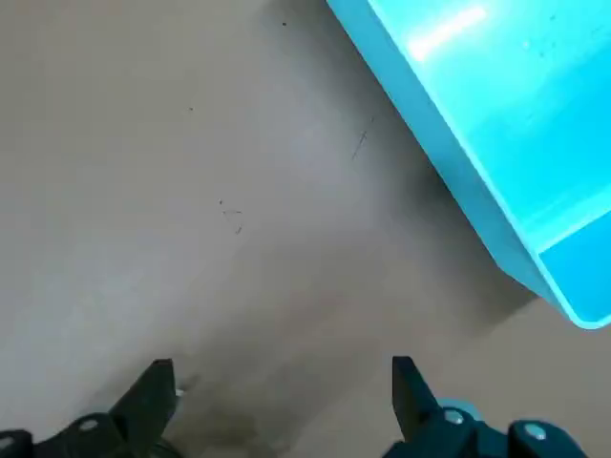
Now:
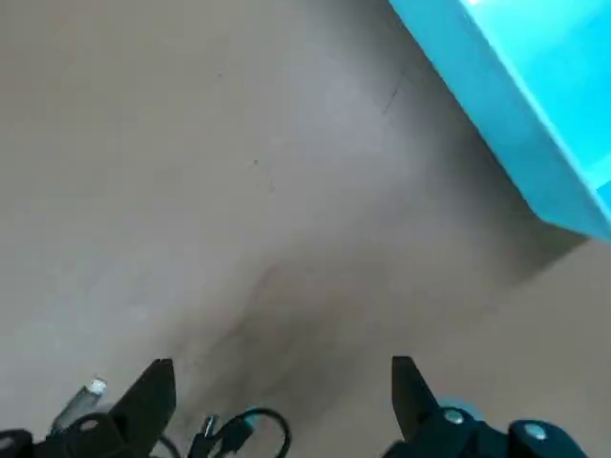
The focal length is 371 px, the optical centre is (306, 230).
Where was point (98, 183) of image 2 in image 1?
[59, 218]
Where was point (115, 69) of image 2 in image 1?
[81, 104]
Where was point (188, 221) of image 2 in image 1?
[149, 261]
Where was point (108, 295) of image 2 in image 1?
[65, 330]
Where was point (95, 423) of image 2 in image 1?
on the gripper
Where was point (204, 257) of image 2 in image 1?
[164, 297]
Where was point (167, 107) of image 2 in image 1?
[132, 145]
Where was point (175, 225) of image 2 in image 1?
[135, 264]
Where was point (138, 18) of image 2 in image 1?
[106, 55]
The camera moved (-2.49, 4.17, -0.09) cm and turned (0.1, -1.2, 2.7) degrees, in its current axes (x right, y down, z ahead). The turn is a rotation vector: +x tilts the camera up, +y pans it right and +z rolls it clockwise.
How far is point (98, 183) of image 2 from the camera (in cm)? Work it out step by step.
In image 1: (59, 218)
Lens distortion: small
Without the rotation = (59, 218) rotated by (-0.1, 1.2, -2.7) degrees = (70, 230)
Parallax in y = 230 - 183 = 47 px
Pixels from centre = 230 - 230 = 0 px
Depth = (focal length * move down - pixels from centre * move ahead) / parallax = (371 * 4.17 - 0 * (-0.09)) / 47 = (1547.07 - 0) / 47 = 1547.07 / 47 = 32.9 cm
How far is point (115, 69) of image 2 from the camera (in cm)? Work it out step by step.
In image 1: (81, 104)
Lens distortion: small
Without the rotation = (81, 104) rotated by (-0.1, 1.2, -2.7) degrees = (86, 117)
Parallax in y = 117 - 69 = 48 px
Pixels from centre = 117 - 230 = -113 px
Depth = (focal length * move down - pixels from centre * move ahead) / parallax = (371 * 4.17 - (-113) * (-0.09)) / 48 = (1547.07 - 10.17) / 48 = 1536.9 / 48 = 32.0 cm
